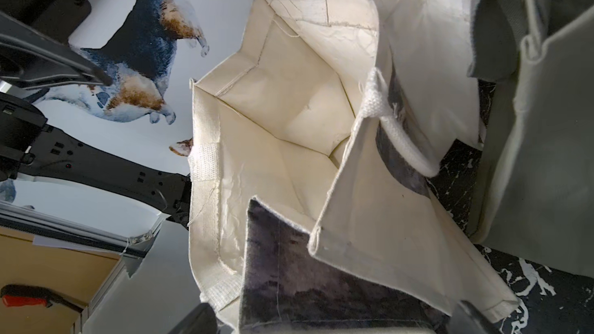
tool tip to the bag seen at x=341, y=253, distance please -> 4.2 centimeters
